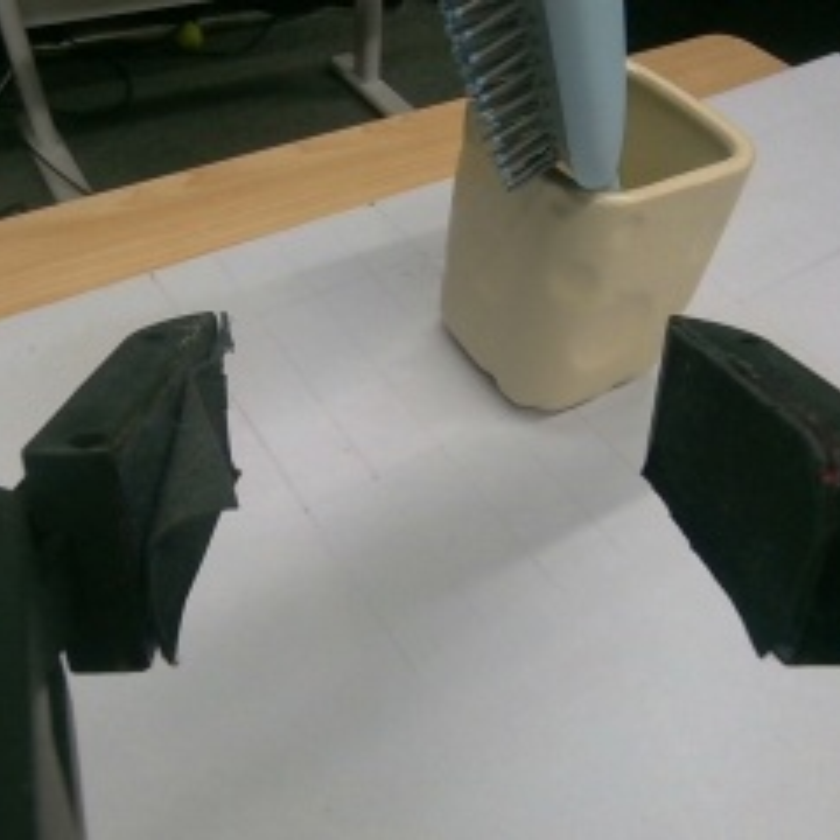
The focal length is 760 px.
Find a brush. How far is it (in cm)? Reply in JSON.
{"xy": [540, 47], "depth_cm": 18.4}
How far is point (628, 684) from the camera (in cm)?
24.6
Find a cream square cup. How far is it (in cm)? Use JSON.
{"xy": [575, 264], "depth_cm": 24.8}
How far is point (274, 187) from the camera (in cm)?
43.4
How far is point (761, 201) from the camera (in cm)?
43.0
